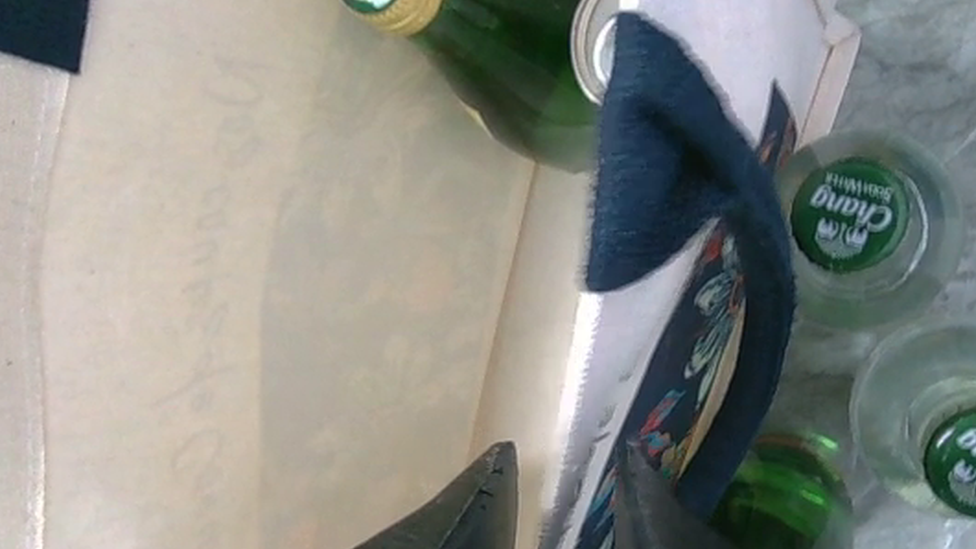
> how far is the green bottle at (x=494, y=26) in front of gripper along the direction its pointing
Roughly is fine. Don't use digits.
one hundred forty-five millimetres
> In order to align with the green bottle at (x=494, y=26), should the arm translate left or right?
left
